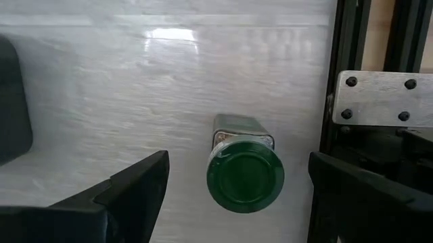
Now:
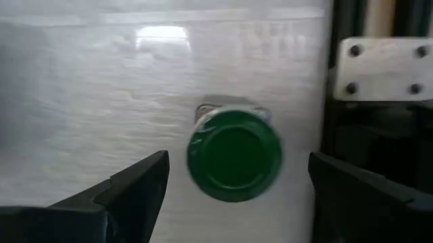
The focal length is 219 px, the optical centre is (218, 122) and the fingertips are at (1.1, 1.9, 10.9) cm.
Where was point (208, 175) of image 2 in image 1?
[223, 192]
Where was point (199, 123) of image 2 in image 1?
[218, 149]
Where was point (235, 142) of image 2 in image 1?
[246, 166]
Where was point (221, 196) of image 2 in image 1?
[233, 208]
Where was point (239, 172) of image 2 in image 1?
[249, 189]
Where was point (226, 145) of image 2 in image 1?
[239, 168]
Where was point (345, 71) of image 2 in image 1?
[341, 99]
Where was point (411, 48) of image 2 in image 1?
[401, 81]
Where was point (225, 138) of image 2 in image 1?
[238, 162]
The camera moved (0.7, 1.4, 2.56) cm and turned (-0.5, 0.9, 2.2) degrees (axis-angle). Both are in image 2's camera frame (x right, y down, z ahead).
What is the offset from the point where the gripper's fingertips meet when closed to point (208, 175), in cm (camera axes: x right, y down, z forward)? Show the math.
Same point in image 1: (223, 192)
Lens distortion: small
With the camera's turn undone = (223, 192) rotated by (0.5, -0.9, -2.2) degrees = (222, 190)
Disparity in y = 190 - 175 = 15 px
Pixels from centre = 190 - 122 = 68 px
Depth = (focal length * move down - pixels from centre * move ahead) / disparity = (219 * 1.4 - 68 * 2.56) / 15 = (306.6 - 174.08) / 15 = 132.52 / 15 = 8.8 cm
Right of the camera = (x - centre x) * depth / focal length = (208 - 218) * 8.8 / 219 = -0.4 cm
Down from the camera = (y - centre y) * depth / focal length = (175 - 122) * 8.8 / 219 = 2.1 cm
From the fingertips = (right, down, depth) - fingertips = (-0.4, 2.1, 8.8) - (1.1, 1.9, 10.9) = (-1.5, 0.2, -2.1) cm
Is that point where the fingertips would close? yes
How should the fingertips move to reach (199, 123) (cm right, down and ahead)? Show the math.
Same point in image 1: (218, 149)
Lens distortion: small
With the camera's turn undone = (218, 149) rotated by (0.5, -0.9, -2.2) degrees = (216, 147)
Disparity in y = 147 - 123 = 24 px
Pixels from centre = 147 - 122 = 25 px
Depth = (focal length * move down - pixels from centre * move ahead) / disparity = (219 * 1.4 - 25 * 2.56) / 24 = (306.6 - 64) / 24 = 242.6 / 24 = 10.1 cm
Right of the camera = (x - centre x) * depth / focal length = (199 - 218) * 10.1 / 219 = -0.9 cm
Down from the camera = (y - centre y) * depth / focal length = (123 - 122) * 10.1 / 219 = 0.0 cm
From the fingertips = (right, down, depth) - fingertips = (-0.9, 0.0, 10.1) - (1.1, 1.9, 10.9) = (-2.0, -1.9, -0.8) cm
Is that point where the fingertips would close? no
